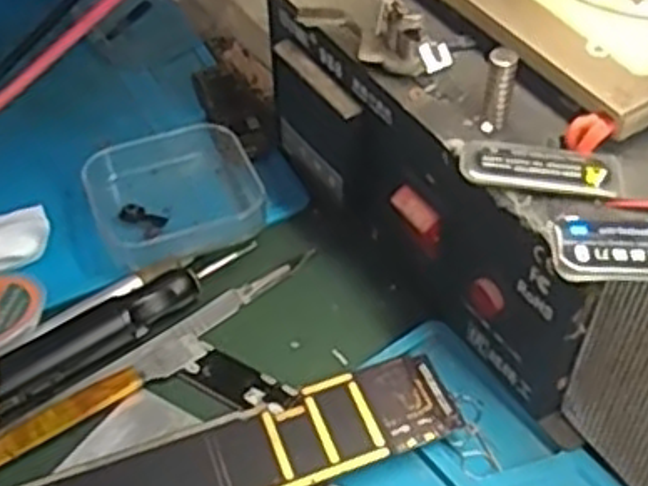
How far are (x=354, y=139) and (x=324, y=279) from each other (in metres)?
0.062

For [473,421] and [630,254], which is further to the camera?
[473,421]

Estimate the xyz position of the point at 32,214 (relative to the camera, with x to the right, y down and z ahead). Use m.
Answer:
(-0.113, -0.011, 0.374)

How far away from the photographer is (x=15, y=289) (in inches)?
13.47

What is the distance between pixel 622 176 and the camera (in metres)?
0.266

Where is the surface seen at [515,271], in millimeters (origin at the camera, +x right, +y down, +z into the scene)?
(56, 8, 277)

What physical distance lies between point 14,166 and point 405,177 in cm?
17.7

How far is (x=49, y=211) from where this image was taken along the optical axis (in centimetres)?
38.6

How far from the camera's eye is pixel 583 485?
294 millimetres

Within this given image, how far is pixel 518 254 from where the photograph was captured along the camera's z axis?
27.2 cm

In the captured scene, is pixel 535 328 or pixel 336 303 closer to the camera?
pixel 535 328

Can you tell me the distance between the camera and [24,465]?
309 mm

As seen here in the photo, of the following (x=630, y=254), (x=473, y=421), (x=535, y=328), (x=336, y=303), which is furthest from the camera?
(x=336, y=303)

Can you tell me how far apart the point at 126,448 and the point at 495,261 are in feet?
0.438

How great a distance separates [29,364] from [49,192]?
9.3 centimetres

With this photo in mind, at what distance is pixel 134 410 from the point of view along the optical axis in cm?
32.5

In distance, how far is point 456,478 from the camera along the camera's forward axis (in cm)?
30.0

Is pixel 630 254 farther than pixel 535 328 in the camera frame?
No

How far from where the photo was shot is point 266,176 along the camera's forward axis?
1.332ft

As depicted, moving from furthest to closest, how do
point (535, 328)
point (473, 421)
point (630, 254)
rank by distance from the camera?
point (473, 421) > point (535, 328) > point (630, 254)

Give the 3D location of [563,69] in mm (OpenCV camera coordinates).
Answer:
(70, -51, 276)

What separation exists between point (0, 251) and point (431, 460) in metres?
0.178

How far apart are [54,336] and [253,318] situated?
0.228ft
